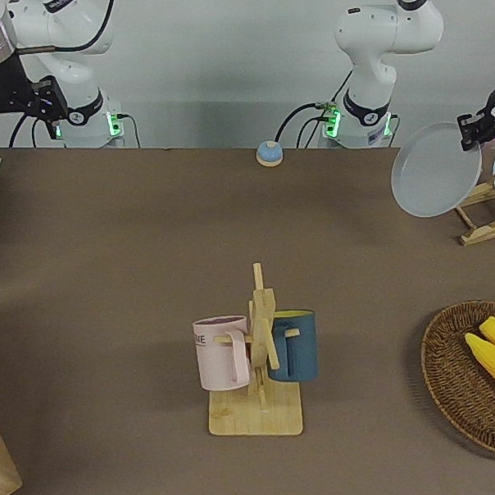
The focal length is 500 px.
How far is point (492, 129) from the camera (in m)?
0.822
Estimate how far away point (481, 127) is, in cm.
83.1
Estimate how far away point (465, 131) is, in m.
0.830
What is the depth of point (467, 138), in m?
0.862
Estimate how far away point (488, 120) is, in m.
0.812
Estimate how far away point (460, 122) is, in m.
0.834
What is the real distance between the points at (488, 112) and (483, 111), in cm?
0.9
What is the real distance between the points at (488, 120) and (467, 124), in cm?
3.2
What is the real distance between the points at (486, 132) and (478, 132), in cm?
2.2
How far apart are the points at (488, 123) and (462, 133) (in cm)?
4.1
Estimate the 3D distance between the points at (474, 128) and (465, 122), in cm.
4.7
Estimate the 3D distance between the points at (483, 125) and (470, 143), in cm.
7.2
